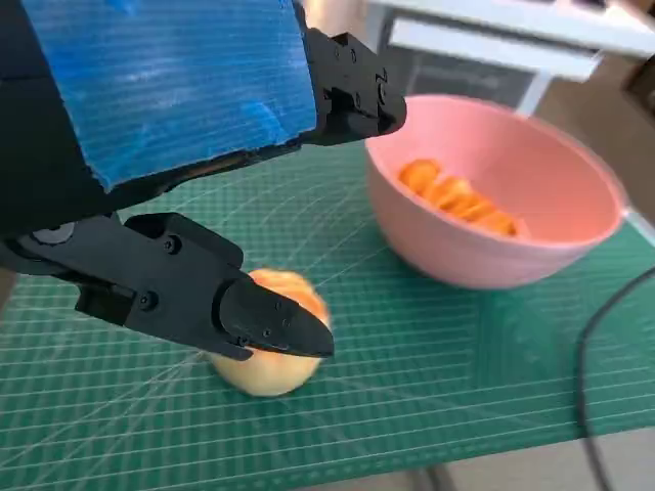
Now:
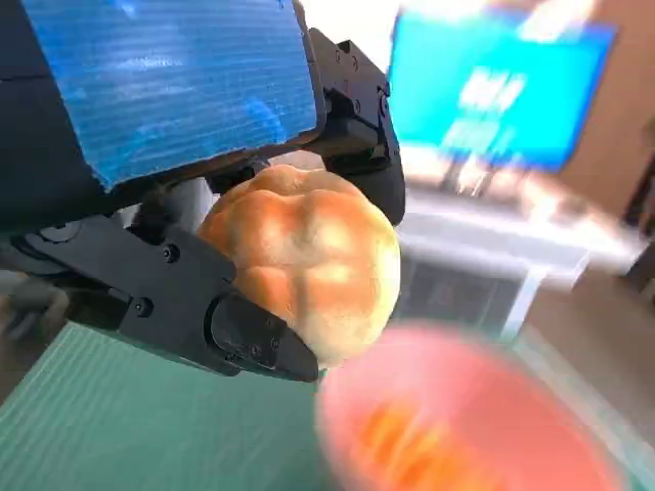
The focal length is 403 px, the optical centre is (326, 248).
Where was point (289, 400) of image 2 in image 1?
[319, 185]
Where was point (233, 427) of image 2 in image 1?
[273, 206]
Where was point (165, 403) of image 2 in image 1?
[206, 190]
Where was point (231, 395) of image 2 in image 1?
[265, 182]
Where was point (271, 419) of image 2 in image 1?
[306, 200]
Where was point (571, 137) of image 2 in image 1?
out of view
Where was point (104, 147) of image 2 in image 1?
on the gripper
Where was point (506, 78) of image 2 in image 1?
out of view
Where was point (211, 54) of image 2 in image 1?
on the gripper
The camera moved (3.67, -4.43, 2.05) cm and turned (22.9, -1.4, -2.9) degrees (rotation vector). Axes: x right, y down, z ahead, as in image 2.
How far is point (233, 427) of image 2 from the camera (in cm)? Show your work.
In image 1: (273, 206)
Lens distortion: small
With the camera's turn undone = (273, 206) rotated by (-22.9, 1.4, 2.9) degrees = (279, 368)
Parallax in y = 368 - 427 = -59 px
Pixels from centre = 368 - 248 = 120 px
Depth = (focal length * move down - pixels from centre * move ahead) / parallax = (403 * (-4.43) - 120 * 2.05) / (-59) = (-1785.29 - 246) / (-59) = -2031.29 / (-59) = 34.4 cm
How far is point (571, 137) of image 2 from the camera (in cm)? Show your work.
In image 1: out of view, so can't triangulate
Depth ~ 102.4 cm
